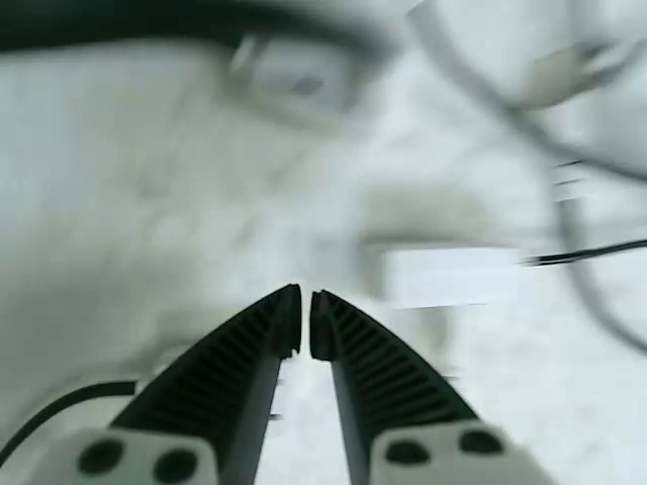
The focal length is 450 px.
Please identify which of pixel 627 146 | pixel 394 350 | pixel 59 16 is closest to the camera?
pixel 394 350

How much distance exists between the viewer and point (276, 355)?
0.380 feet

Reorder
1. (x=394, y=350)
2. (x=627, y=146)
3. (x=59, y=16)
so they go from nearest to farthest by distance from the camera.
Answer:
(x=394, y=350) < (x=59, y=16) < (x=627, y=146)

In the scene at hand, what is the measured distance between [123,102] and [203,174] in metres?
0.04

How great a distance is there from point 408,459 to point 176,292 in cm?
11.5

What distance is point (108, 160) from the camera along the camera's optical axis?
156mm

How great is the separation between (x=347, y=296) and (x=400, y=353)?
0.07m

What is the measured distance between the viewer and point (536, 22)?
0.544 feet

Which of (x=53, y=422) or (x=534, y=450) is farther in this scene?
(x=534, y=450)

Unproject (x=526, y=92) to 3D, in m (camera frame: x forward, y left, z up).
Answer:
(0.169, -0.071, 0.056)

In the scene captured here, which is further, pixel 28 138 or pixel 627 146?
pixel 627 146

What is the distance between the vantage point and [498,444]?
7.5cm

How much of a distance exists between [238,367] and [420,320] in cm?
9.4

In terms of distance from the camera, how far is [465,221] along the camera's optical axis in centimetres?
17.3

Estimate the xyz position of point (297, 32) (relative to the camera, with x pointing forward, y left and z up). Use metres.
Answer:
(0.158, 0.012, 0.073)

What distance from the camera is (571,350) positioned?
0.18 metres

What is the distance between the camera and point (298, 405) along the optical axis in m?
0.17

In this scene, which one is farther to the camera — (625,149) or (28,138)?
(625,149)

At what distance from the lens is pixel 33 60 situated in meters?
0.15

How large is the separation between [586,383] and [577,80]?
0.12 metres

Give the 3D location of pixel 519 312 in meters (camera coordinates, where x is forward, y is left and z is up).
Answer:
(0.180, -0.073, -0.027)

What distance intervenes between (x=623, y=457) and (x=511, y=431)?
5.3 cm

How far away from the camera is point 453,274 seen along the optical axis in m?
0.15
